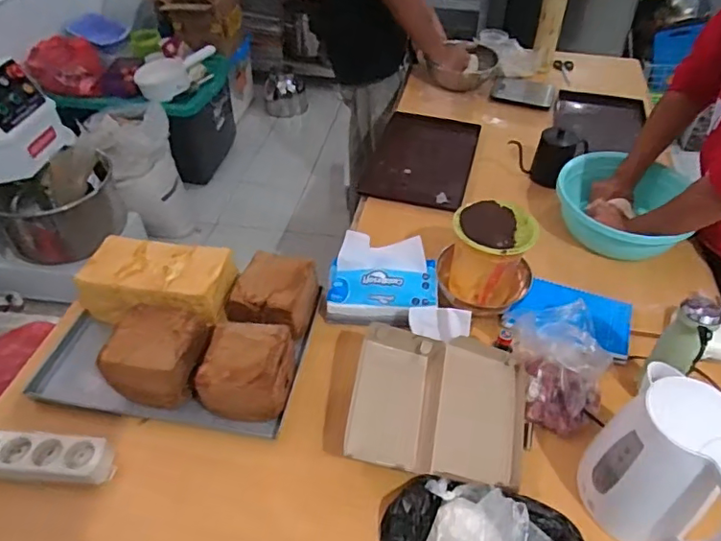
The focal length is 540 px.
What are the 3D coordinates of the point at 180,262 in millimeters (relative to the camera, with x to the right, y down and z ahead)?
(-291, -13, 897)

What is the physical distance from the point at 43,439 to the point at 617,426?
0.759m

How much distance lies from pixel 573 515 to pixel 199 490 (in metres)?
0.514

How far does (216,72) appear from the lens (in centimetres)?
219.2

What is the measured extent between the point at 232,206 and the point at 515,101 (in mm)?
1295

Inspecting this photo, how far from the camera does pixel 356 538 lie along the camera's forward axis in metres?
0.752

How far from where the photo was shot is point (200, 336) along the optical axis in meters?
0.829

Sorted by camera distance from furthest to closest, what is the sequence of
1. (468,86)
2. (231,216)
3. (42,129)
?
(231,216)
(42,129)
(468,86)

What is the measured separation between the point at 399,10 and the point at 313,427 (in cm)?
113.1

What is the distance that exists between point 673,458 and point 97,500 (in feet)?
2.348

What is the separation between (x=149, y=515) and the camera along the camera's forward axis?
755mm

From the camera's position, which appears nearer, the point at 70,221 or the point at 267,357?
the point at 267,357

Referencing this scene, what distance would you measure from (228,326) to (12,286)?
1.308 m

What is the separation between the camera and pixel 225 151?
2447 mm

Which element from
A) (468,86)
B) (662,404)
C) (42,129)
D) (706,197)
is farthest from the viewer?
(42,129)

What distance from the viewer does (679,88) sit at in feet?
3.214

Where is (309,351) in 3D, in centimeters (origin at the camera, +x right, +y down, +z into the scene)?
(-8.2, 13.1, 88.0)

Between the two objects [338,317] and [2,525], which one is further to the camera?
[338,317]

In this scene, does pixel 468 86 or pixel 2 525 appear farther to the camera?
pixel 468 86

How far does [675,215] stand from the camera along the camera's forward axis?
2.936 ft

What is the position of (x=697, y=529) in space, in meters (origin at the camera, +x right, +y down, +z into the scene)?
(0.416, 0.320, 0.638)

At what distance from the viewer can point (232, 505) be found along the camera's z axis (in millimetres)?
784

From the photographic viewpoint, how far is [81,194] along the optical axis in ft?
5.446
